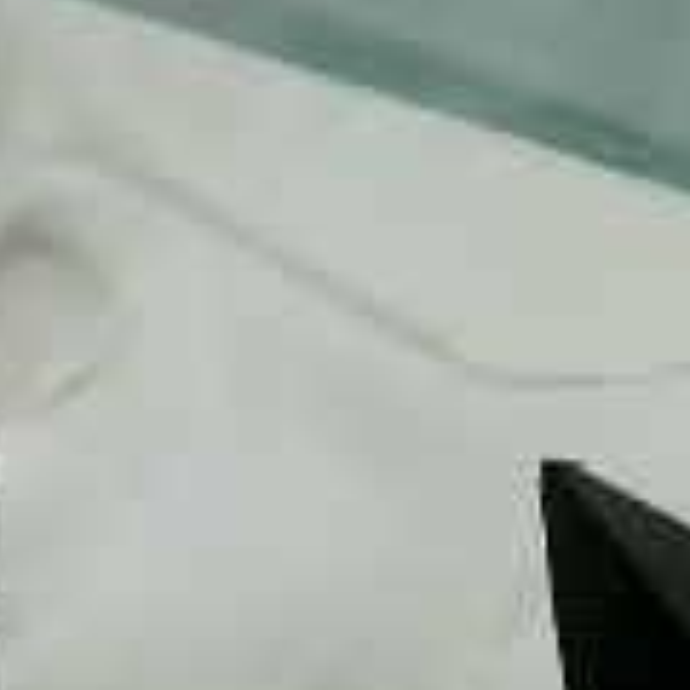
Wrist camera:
What's the camera's distance to the surface at x=307, y=209? Reply in plain English.
=> Depth: 26.7 cm.
Please report the distance between the lens and the surface at x=399, y=129. Reply in plain English.
=> It's 27.6 cm away.
What distance is the surface at x=382, y=54 from the camera at? Reply in plain English.
=> About 26.7 cm from the camera.
The surface at x=66, y=451: less than 43 cm from camera?
=> yes
Taking depth into account, what's the distance between the surface at x=399, y=129 and the surface at x=307, y=209? Reply in plain English.
=> Straight line: 2.7 cm.
Report the point-to-point distance between the surface at x=66, y=451 and the surface at x=560, y=301. Reply in plain English.
=> It comes to 13.6 cm.
